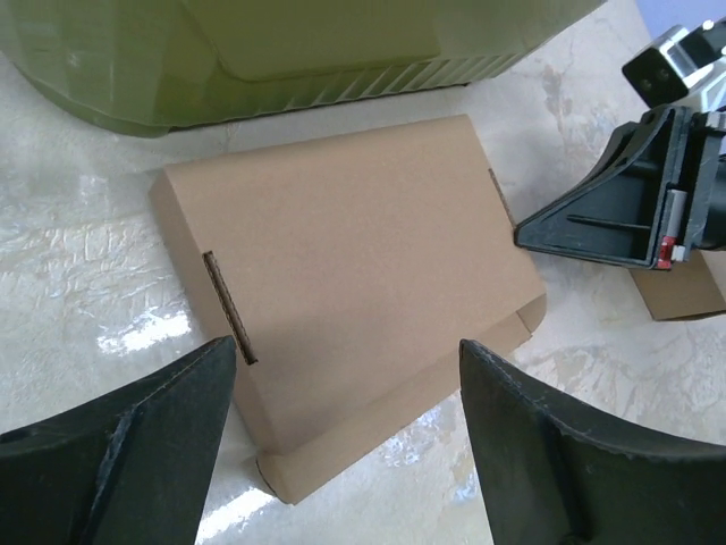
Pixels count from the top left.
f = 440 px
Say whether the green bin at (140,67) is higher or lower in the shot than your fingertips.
Higher

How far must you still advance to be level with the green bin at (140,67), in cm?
About 7.5 centimeters

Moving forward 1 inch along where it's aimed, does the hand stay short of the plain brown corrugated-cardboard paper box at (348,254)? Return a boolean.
True

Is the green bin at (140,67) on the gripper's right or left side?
Left

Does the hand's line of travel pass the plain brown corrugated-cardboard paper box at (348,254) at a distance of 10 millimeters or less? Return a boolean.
False

